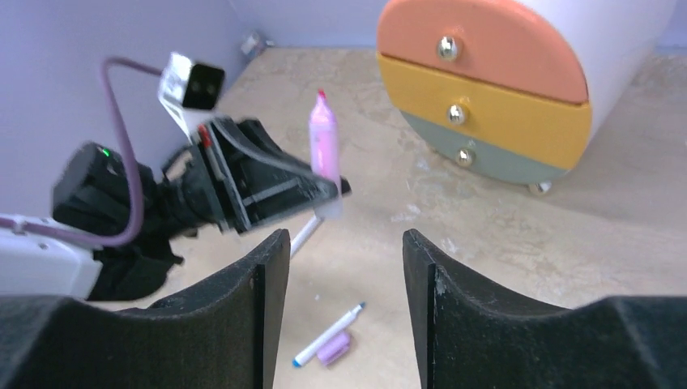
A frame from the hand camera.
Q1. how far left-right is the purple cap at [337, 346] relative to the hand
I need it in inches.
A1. left 0.5 in

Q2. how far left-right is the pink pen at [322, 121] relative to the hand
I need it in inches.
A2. left 0.8 in

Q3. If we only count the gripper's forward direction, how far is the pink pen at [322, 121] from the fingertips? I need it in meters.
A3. 0.138 m

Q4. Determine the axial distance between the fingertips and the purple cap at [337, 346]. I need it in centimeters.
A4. 3.6 cm

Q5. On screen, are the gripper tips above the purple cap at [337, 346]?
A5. yes

